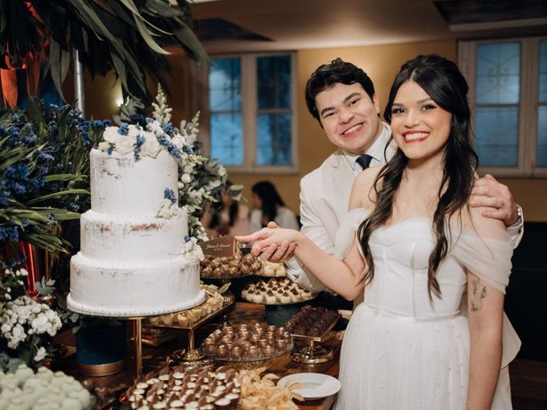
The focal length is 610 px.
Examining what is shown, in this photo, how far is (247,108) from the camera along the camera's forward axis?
10.4 m

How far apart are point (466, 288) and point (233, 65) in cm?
887

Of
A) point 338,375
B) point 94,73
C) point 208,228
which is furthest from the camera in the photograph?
point 208,228

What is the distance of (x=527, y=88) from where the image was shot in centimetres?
878

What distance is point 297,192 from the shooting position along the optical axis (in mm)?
10032

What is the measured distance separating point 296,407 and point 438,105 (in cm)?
105

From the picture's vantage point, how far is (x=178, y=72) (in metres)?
10.6

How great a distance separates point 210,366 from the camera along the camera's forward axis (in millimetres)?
2084

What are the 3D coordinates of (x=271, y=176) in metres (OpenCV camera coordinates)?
(-0.04, -0.47, 10.15)

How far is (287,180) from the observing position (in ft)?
33.0

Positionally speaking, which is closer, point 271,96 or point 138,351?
point 138,351

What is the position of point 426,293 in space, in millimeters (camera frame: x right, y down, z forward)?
(498, 289, 2010)

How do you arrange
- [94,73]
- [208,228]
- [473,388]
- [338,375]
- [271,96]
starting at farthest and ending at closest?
[271,96] → [208,228] → [94,73] → [338,375] → [473,388]

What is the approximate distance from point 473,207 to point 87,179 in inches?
55.1

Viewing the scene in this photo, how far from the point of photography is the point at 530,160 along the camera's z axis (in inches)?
346

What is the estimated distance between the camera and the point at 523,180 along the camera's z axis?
881 centimetres

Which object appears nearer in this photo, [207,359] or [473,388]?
[473,388]

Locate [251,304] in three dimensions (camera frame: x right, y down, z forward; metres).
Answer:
(-0.12, 0.56, 3.45)

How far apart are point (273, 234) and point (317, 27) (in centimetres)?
606

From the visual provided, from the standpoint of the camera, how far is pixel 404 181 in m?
2.14

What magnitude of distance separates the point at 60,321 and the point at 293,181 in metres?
8.05

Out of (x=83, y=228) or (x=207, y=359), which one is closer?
(x=83, y=228)

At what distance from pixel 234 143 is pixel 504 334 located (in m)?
8.64
